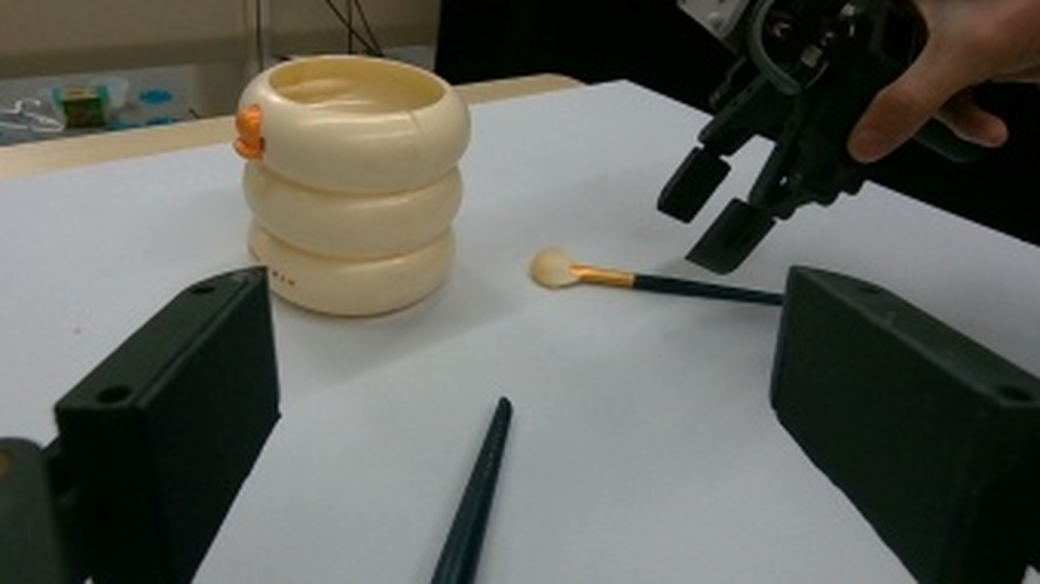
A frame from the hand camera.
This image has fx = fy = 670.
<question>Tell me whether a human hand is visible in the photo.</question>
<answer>Yes, part of a human hand is visible at the upper right.</answer>
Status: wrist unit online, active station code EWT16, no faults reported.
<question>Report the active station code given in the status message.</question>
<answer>Station code EWT16</answer>
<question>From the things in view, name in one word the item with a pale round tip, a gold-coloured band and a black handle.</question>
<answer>Brush</answer>
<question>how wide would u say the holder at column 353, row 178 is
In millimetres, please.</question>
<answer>~97 mm</answer>
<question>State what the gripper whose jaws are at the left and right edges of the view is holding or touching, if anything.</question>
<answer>It isn't holding anything; its jaws are open.</answer>
